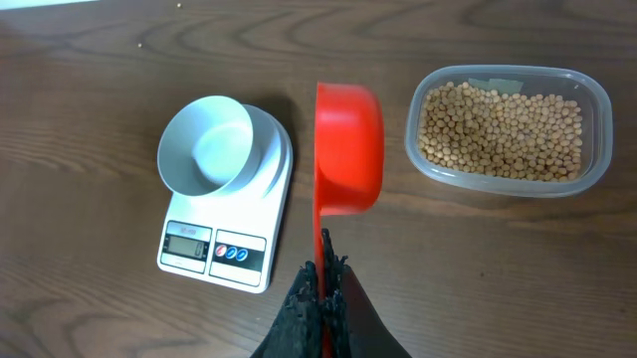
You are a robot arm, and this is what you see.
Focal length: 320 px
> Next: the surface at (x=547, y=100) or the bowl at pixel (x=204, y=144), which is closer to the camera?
The surface at (x=547, y=100).
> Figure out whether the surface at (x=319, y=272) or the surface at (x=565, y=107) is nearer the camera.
The surface at (x=319, y=272).
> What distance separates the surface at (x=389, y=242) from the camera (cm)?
34.9cm.
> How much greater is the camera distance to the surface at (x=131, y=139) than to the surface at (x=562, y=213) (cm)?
18.9cm.
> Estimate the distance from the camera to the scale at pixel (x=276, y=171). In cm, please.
37.3cm.
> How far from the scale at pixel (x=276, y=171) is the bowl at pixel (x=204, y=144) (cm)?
10.5cm.
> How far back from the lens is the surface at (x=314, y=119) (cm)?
42.3cm.
